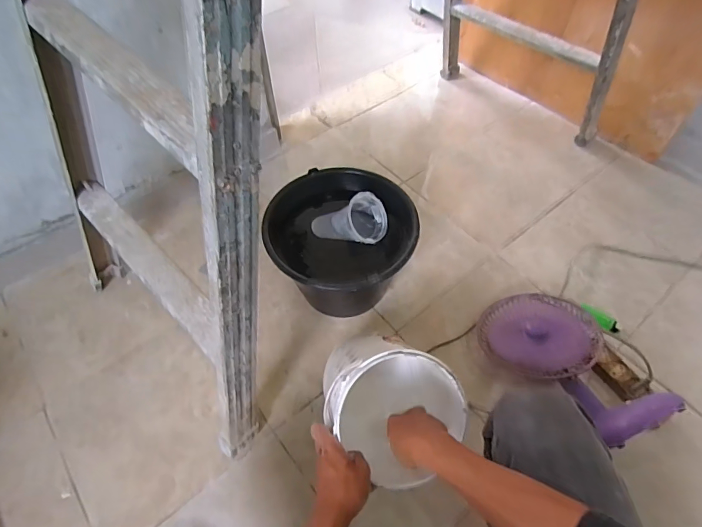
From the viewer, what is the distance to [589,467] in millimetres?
425

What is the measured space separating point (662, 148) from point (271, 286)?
3.295ft

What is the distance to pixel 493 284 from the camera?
0.887 metres

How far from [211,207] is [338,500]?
34.0 centimetres

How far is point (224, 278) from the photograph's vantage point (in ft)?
1.464

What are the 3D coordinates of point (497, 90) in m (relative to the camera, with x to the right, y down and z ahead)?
(0.441, -0.520, 1.257)

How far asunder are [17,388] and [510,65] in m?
1.404

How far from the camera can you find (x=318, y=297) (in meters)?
0.810

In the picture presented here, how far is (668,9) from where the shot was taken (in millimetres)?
894

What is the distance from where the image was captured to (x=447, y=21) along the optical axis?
3.678 ft

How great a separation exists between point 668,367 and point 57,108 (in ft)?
3.581

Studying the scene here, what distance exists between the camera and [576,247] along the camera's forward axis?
918 mm

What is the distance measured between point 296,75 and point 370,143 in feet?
1.607

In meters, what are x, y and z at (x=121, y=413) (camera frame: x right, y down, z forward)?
(-0.400, 0.260, 0.729)

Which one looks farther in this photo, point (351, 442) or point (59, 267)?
point (59, 267)

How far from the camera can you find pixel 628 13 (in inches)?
31.87

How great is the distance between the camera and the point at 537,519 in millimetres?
366

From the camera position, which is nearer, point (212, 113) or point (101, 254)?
point (212, 113)

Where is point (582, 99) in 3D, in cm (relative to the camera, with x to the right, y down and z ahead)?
(61.9, -43.8, 111.9)

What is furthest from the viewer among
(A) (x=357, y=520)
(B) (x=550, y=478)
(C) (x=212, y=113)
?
(A) (x=357, y=520)

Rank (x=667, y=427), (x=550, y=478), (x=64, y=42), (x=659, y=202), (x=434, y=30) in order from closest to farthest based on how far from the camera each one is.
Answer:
(x=550, y=478), (x=64, y=42), (x=667, y=427), (x=659, y=202), (x=434, y=30)

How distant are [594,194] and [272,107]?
0.816 metres

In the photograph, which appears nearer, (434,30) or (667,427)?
(667,427)
